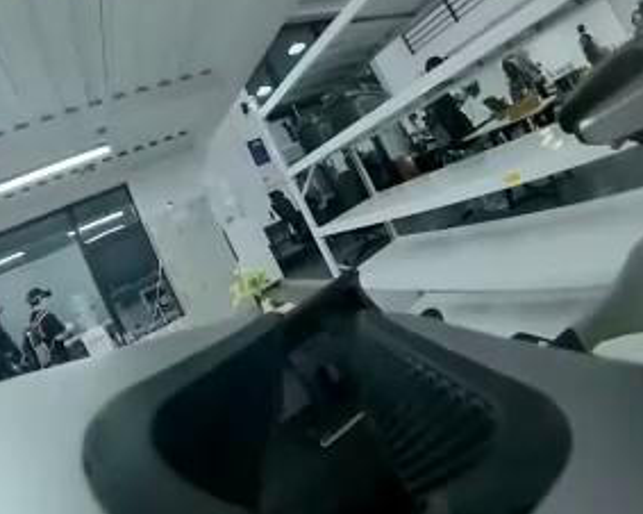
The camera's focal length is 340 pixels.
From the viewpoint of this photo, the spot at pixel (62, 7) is 136 cm away.
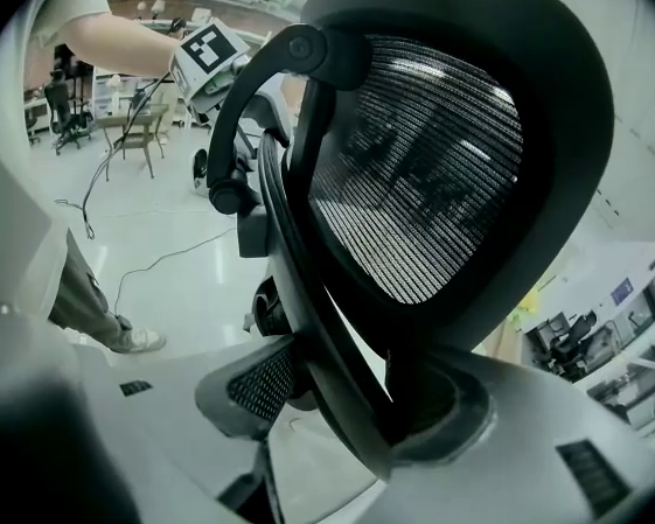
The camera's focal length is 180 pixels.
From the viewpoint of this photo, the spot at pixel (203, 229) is 128 cm away.
